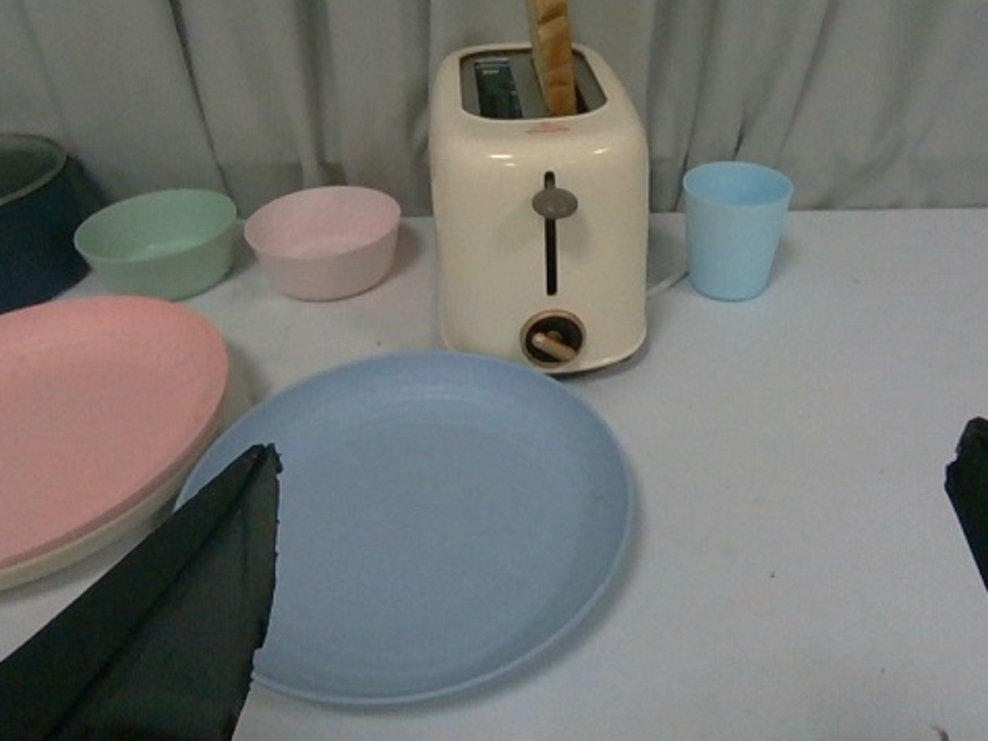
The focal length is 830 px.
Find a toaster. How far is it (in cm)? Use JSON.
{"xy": [539, 193], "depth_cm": 44.3}
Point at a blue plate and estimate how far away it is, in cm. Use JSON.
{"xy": [456, 493], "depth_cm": 43.8}
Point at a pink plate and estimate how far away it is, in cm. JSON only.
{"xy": [46, 425], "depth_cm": 49.1}
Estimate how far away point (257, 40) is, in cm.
62.7
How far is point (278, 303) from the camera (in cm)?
61.3
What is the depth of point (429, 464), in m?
0.457
